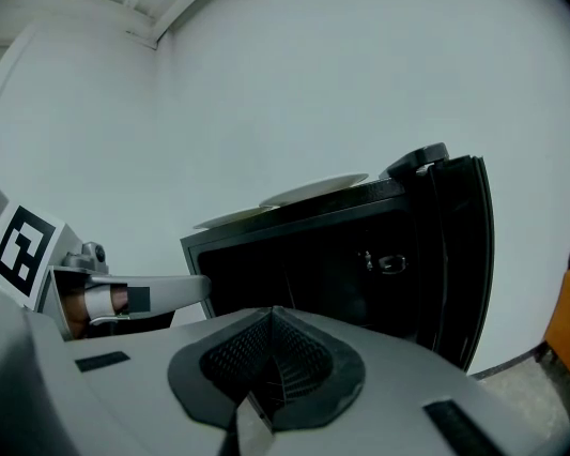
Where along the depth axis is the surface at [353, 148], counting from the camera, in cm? About 44.6 centimetres
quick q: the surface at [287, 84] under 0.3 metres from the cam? No
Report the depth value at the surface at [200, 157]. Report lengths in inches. About 25.7 inches
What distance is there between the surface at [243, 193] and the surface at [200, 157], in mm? About 297 millimetres
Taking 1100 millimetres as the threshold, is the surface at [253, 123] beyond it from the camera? No
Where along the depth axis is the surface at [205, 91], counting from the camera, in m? About 0.581 metres
